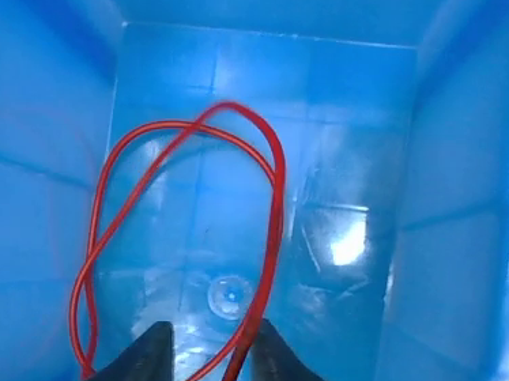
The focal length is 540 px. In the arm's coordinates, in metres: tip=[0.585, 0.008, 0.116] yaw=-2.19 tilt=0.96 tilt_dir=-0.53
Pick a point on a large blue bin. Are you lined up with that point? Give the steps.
Large blue bin: pixel (410, 61)
Spot straight below the gripper: (242, 323)
Error right in the image ≈ 0.071 m
Error up in the image ≈ 0.105 m
Image right, in the arm's axes = (cos(yaw), sin(yaw)) = (cos(-2.19), sin(-2.19)) = (-0.580, -0.814)
Image up, in the arm's axes = (-sin(yaw), cos(yaw)) = (0.814, -0.580)
Move = error right * image right + error up * image up = 0.071 * (-0.580, -0.814) + 0.105 * (0.814, -0.580) = (0.044, -0.119) m
Goal = tip + move = (0.585, 0.008) + (0.044, -0.119) = (0.629, -0.111) m
Distance to move = sqrt(0.044^2 + (-0.119)^2) = 0.127 m
Lined up (within 0.02 m)? 0.127 >= 0.02, so no
